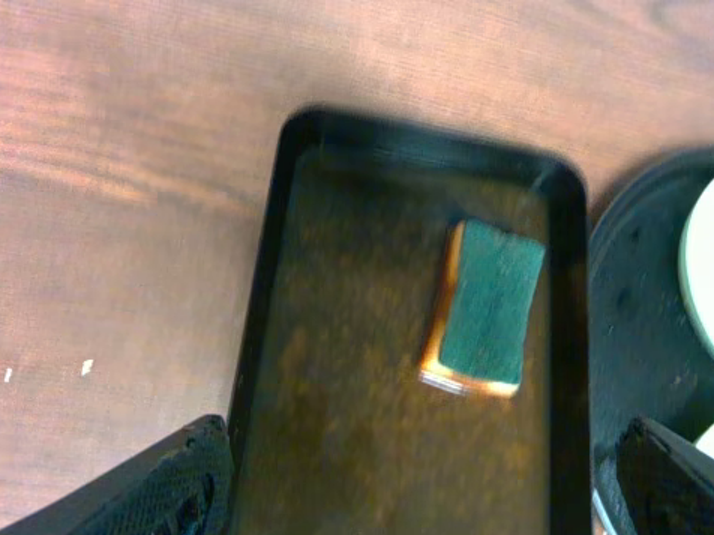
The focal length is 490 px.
### Sanity check: how long is the green sponge at <473, 360> really in centimetres?
About 9.5 cm.

### is the green sponge at <473, 360> thinner than 10 cm across
Write 1 for yes and 0 for no.
1

### Which object has the greater depth, the round tray at <656, 376> or the small rectangular black tray at <380, 457>?
The round tray is further.

### Depth of the green sponge at <473, 360> from the viewer in centimetres?
It's 26.6 cm away.

